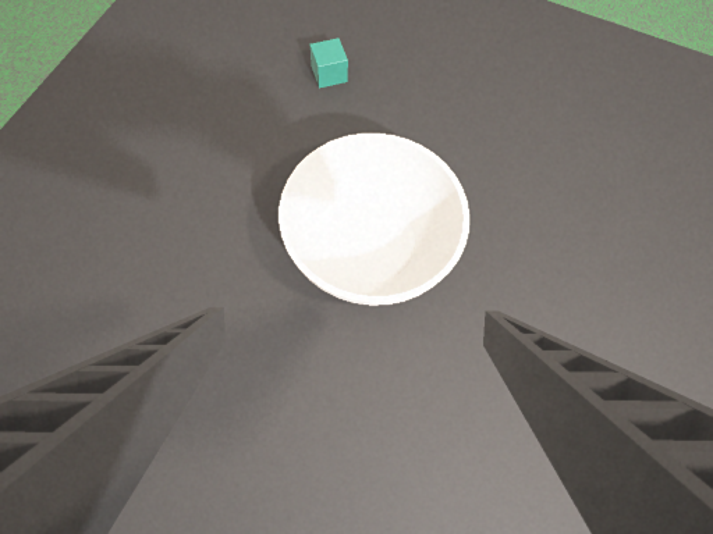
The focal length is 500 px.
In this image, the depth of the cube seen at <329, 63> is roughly thirty-three centimetres.
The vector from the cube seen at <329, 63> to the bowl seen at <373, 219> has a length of eleven centimetres.
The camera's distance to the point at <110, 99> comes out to thirty-four centimetres.
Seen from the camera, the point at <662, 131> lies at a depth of thirty-four centimetres.
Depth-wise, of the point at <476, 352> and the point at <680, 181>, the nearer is the point at <476, 352>.
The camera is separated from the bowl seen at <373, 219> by thirty centimetres.
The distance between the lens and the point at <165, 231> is thirty centimetres.
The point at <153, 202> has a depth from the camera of thirty-one centimetres.
